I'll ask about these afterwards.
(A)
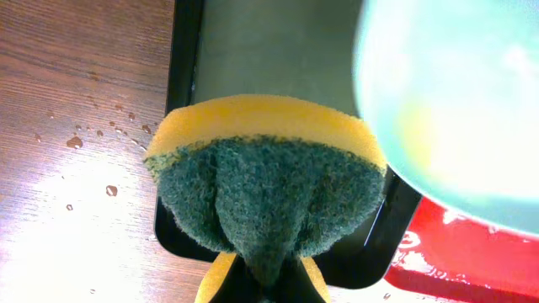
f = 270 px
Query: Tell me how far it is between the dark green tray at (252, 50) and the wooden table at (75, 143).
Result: 17.1 centimetres
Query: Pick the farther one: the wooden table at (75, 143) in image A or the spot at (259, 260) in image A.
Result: the wooden table at (75, 143) in image A
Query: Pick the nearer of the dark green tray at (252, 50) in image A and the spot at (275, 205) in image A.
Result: the spot at (275, 205) in image A
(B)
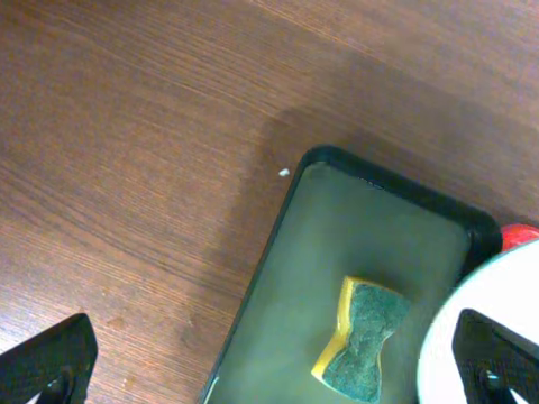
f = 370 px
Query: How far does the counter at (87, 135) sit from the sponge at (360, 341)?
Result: 29.6 centimetres
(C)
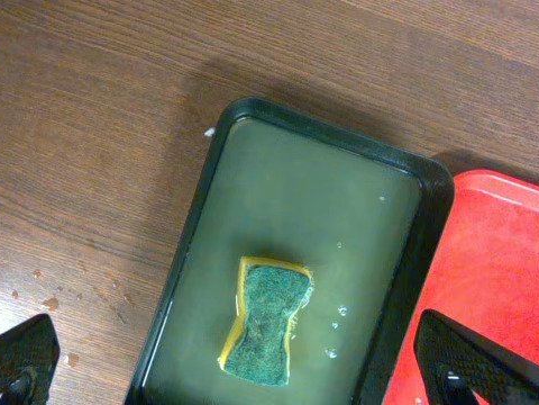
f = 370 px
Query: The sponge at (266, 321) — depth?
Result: 16.1 centimetres
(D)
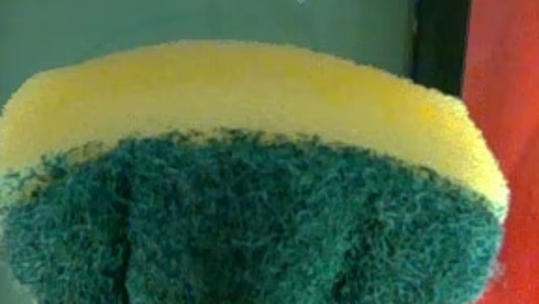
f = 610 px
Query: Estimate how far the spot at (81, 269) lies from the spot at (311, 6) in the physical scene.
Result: 16.7 centimetres
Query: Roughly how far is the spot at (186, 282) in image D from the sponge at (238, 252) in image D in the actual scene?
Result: 0.7 centimetres
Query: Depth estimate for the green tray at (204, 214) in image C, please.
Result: 30.6 centimetres
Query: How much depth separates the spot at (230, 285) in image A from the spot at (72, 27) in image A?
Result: 14.0 centimetres
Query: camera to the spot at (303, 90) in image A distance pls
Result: 20.7 centimetres
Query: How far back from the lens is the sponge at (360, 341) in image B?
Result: 17.9 centimetres
